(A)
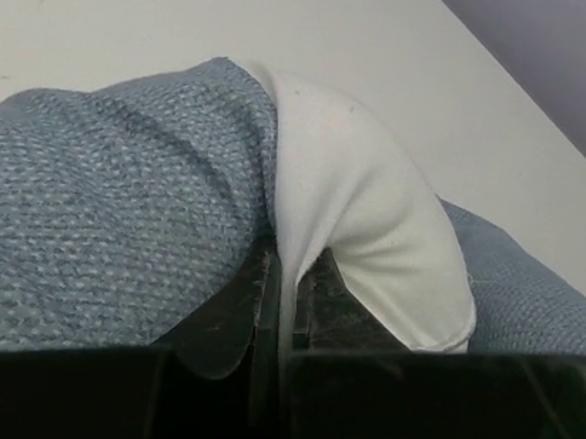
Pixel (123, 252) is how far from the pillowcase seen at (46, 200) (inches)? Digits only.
0.8

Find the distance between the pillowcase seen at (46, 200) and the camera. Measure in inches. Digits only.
4.8

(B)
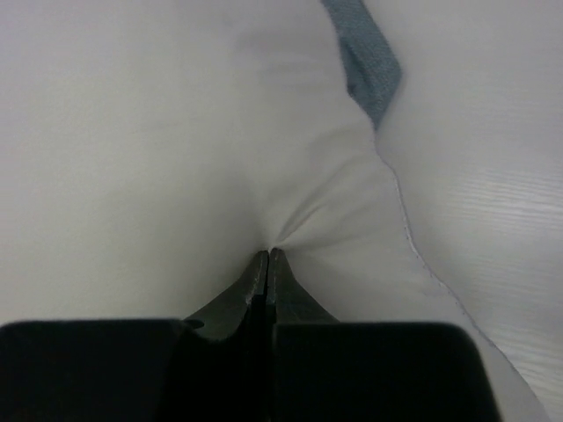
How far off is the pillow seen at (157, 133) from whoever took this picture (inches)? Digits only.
9.3

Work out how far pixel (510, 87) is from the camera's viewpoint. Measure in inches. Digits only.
8.9

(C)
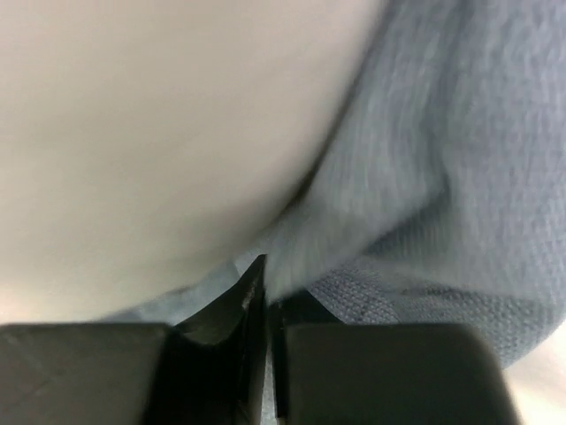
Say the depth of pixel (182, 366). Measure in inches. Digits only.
1.4

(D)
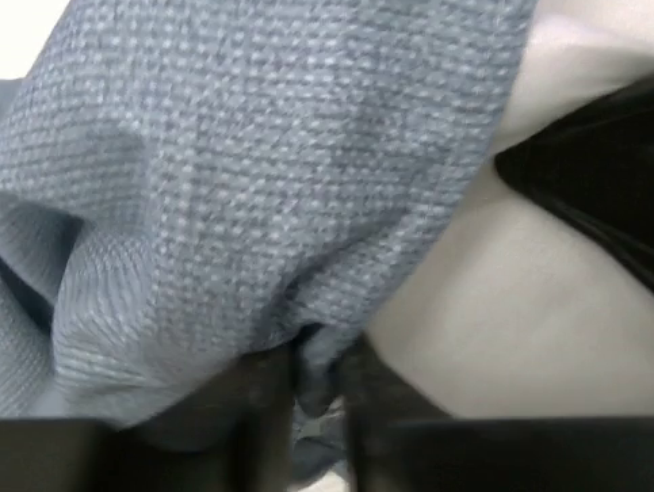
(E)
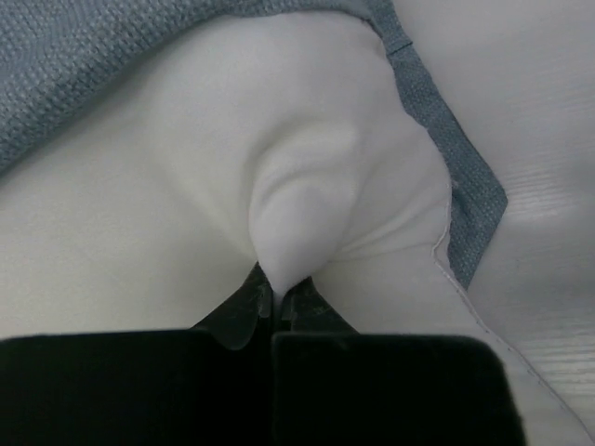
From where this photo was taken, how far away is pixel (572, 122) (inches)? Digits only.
8.4

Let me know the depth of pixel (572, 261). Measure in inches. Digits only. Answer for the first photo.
17.3

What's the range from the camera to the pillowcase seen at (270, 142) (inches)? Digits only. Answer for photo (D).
3.8

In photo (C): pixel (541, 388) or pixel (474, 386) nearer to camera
pixel (474, 386)

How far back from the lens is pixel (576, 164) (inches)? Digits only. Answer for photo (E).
8.3

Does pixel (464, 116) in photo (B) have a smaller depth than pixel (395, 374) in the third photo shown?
no

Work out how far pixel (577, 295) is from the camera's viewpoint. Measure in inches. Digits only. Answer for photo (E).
8.2

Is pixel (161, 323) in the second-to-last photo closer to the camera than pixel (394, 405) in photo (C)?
no

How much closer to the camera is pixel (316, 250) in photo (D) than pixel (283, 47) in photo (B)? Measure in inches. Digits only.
4.5

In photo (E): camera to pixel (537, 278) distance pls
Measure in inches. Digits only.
8.4

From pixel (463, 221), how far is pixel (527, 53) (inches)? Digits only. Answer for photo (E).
4.6

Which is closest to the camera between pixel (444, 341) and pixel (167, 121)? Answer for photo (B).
pixel (444, 341)

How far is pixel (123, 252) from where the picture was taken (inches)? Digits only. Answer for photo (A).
4.9

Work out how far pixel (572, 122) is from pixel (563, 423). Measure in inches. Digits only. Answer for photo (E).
6.7

